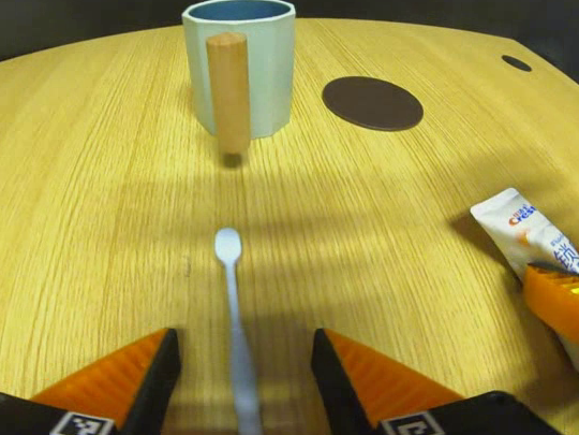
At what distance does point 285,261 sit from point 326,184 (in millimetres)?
66

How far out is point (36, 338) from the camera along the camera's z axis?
0.131m

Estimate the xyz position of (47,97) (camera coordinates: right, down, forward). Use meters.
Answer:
(-0.252, -0.142, 0.274)

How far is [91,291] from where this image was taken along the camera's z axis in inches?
6.06

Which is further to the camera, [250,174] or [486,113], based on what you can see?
[486,113]

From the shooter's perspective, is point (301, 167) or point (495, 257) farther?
point (301, 167)

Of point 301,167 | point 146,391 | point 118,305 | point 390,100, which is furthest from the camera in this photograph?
point 390,100

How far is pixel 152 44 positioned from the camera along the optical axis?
0.351 m

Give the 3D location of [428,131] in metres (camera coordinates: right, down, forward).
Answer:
(0.114, -0.075, 0.254)

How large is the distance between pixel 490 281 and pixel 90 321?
21.5 centimetres

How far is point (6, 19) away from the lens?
0.290 meters

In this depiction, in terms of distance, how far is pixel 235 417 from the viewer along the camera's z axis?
0.123 meters

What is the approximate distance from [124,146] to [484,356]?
10.88 inches

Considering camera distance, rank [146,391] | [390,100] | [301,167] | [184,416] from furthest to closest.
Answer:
[390,100], [301,167], [184,416], [146,391]

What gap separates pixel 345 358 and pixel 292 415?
43 millimetres

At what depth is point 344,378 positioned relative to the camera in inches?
3.99

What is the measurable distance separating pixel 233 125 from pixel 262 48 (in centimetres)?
5.5

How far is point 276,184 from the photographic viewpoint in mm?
210

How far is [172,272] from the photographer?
167mm

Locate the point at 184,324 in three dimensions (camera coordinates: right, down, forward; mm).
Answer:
(-47, 58, 149)

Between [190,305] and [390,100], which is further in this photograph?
[390,100]

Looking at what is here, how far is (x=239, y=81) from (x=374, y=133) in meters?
0.125

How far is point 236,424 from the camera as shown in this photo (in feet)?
0.395
